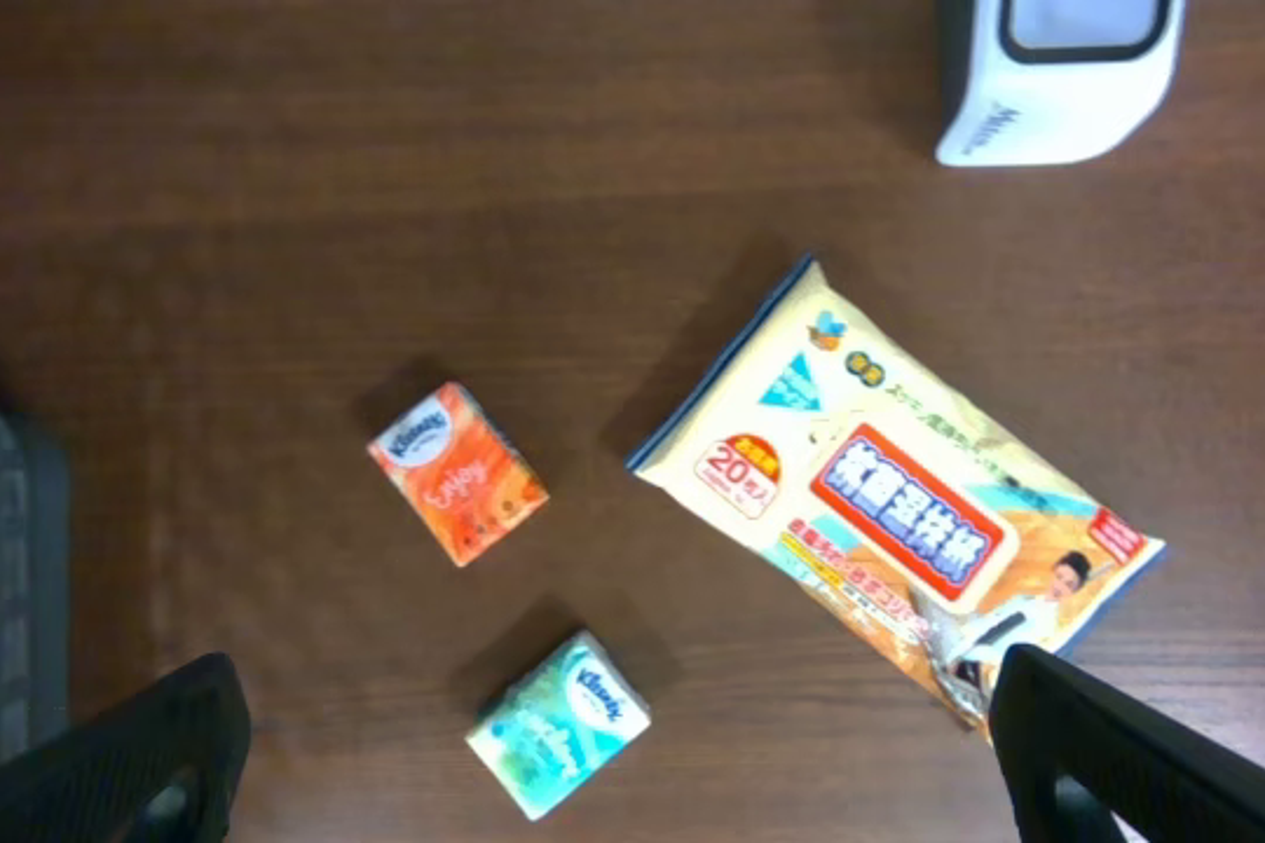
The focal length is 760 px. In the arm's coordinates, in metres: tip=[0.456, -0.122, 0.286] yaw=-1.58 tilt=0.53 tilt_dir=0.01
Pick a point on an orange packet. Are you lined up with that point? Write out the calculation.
Orange packet: pixel (460, 471)
Spot straight below the gripper: (627, 529)
Error right in the picture ≈ -0.079 m
Error up in the picture ≈ 0.028 m
Picture right, in the arm's axes = (cos(yaw), sin(yaw)) = (cos(-1.58), sin(-1.58)) = (-0.009, -1.000)
Picture up, in the arm's axes = (-sin(yaw), cos(yaw)) = (1.000, -0.009)
Move = error right × picture right + error up × picture up = -0.079 × (-0.009, -1.000) + 0.028 × (1.000, -0.009) = (0.029, 0.079) m
Goal = tip + move = (0.456, -0.122) + (0.029, 0.079) = (0.485, -0.043) m
Distance to move = √(0.029² + 0.079²) = 0.084 m
Lined up (within 0.02 m)? 0.084 ≥ 0.02, so no
